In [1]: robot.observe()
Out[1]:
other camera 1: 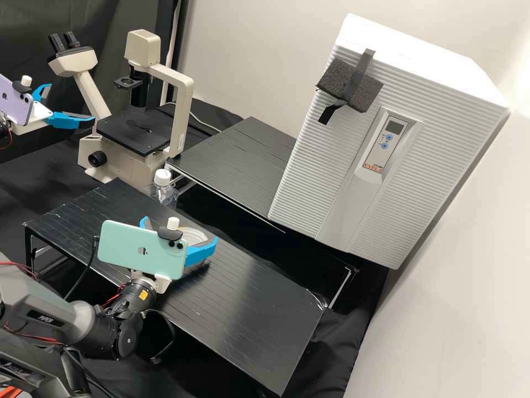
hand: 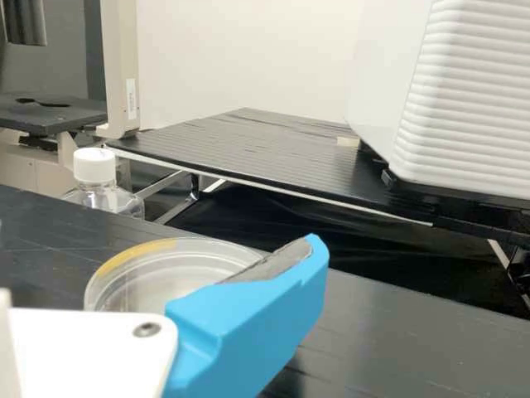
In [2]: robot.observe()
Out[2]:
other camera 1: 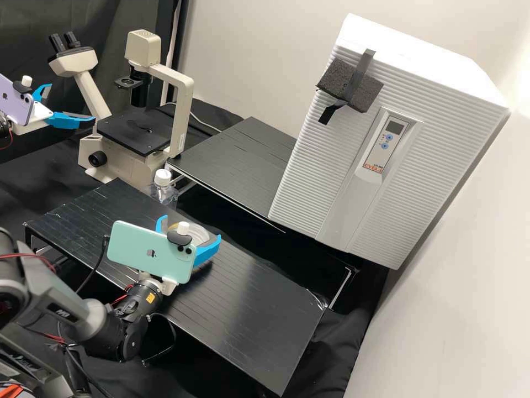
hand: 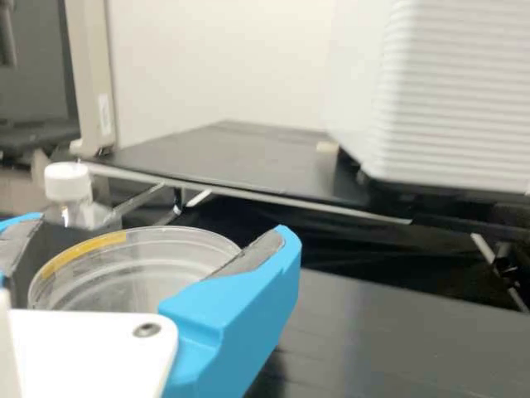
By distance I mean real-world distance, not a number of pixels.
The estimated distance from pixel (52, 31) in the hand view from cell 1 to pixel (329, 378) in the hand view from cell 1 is 1379 millimetres.
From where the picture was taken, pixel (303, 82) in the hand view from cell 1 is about 1089 millimetres away.
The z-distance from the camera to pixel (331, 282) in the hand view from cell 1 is 224 millimetres.
